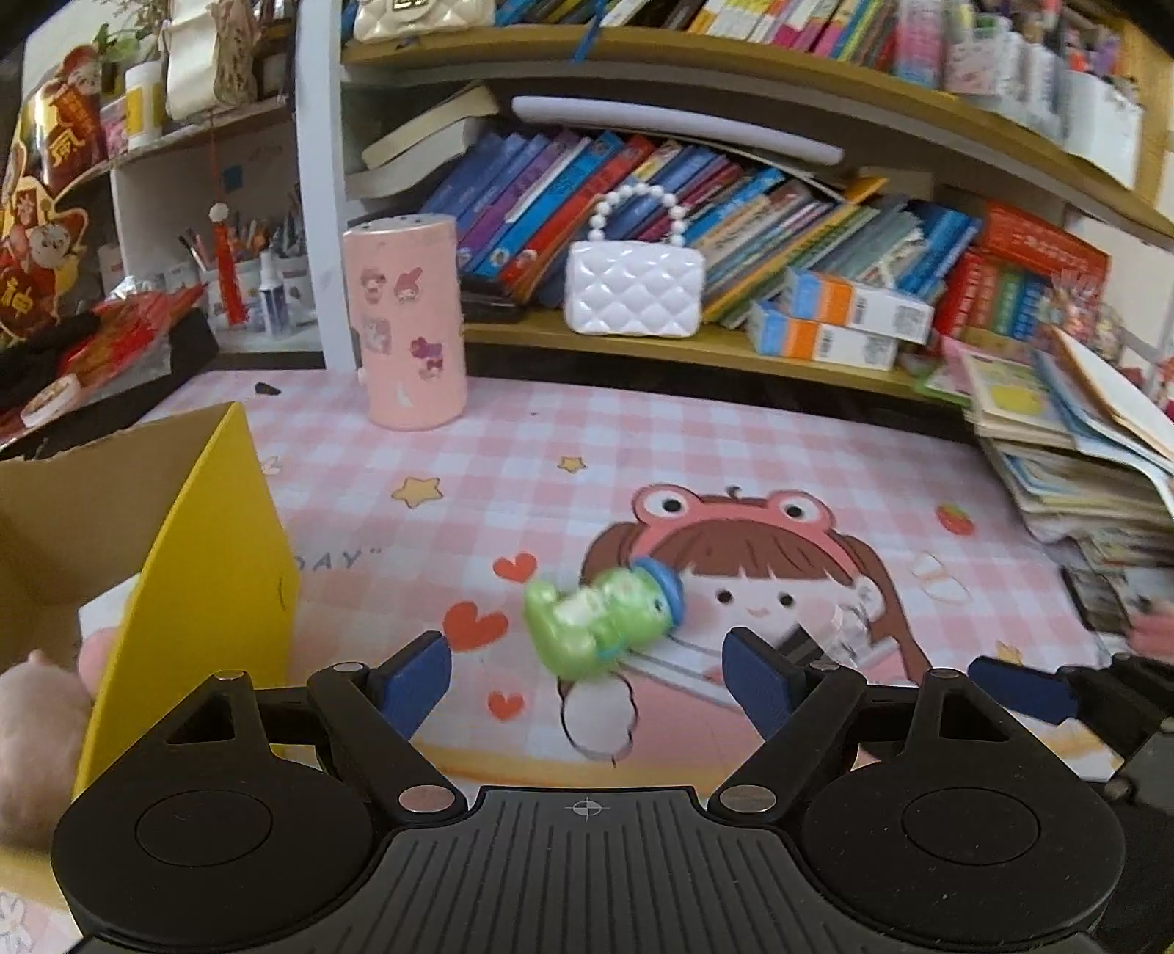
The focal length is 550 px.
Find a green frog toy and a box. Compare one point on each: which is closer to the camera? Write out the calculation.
Green frog toy: pixel (580, 630), depth ≈ 22.7 cm
Box: pixel (780, 336), depth ≈ 47.1 cm
Comparison: 22.7 < 47.1
Closer: green frog toy
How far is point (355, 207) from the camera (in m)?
0.44
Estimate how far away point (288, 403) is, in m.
0.45
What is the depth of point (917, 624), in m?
0.28
